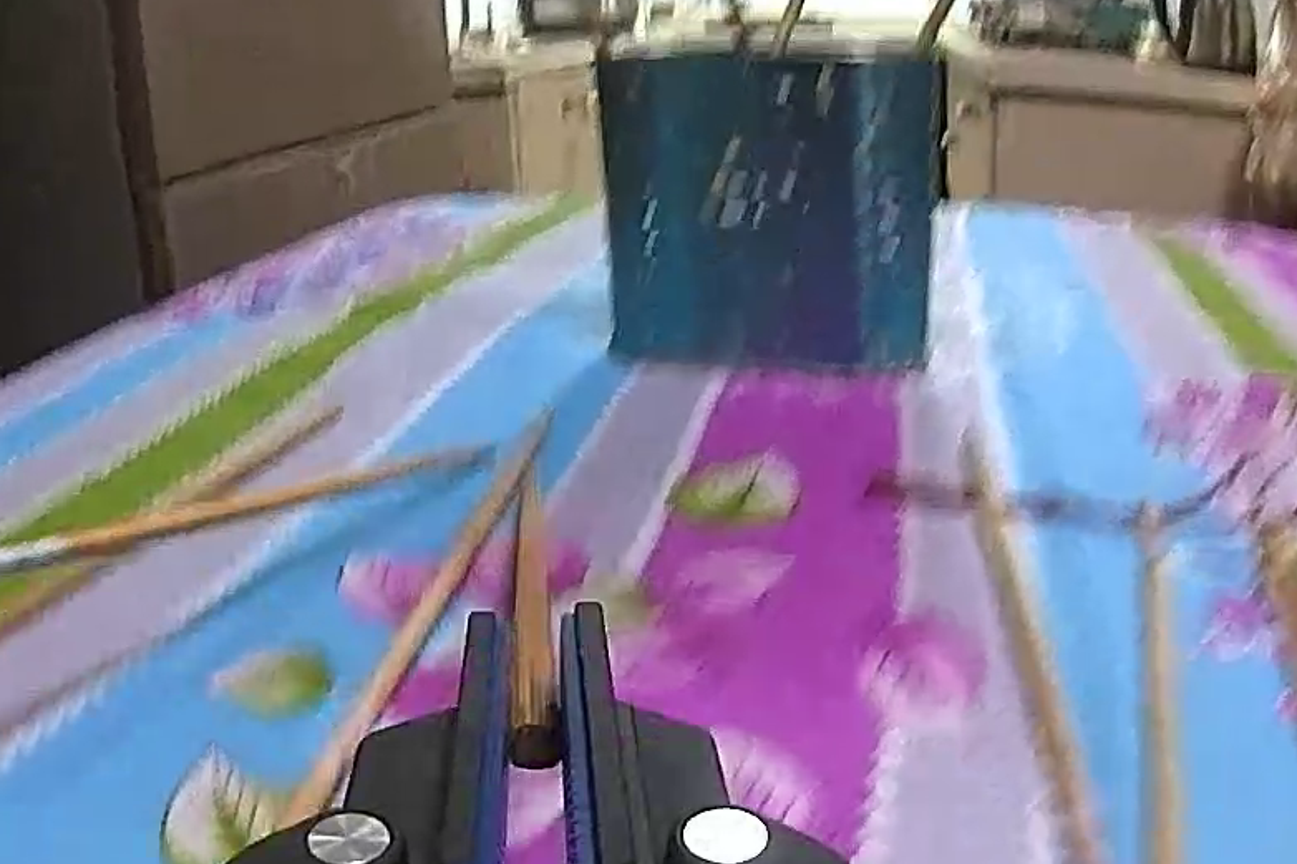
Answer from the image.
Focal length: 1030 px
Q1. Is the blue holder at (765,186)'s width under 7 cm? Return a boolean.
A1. false

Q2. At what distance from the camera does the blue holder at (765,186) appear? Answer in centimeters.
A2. 41.1 cm

